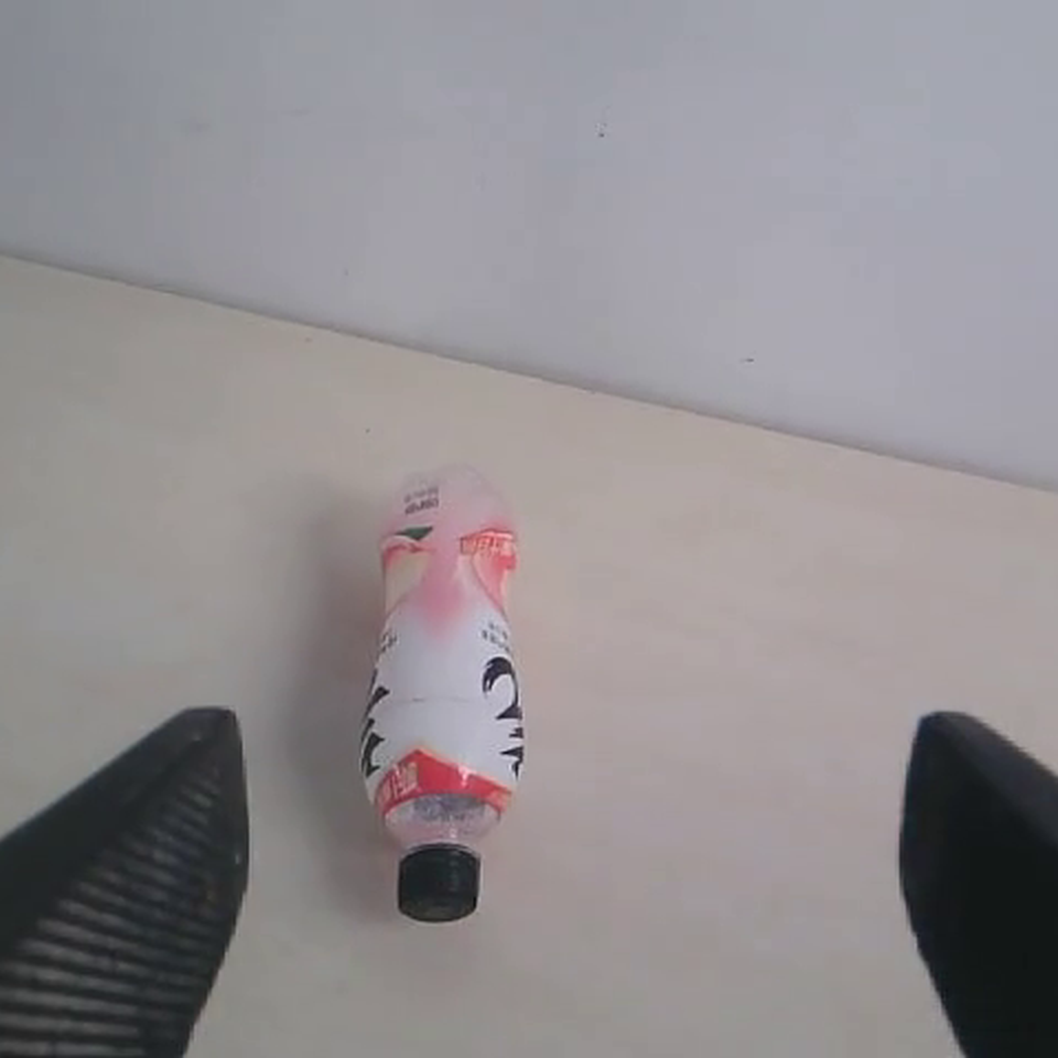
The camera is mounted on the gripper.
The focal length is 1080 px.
Operator: How far should the jaws open to grab the bottle?
Robot: 6.4 cm
Operator: Length of the bottle?
Robot: 20.3 cm
Operator: camera to the bottle distance pls
Robot: 44.2 cm
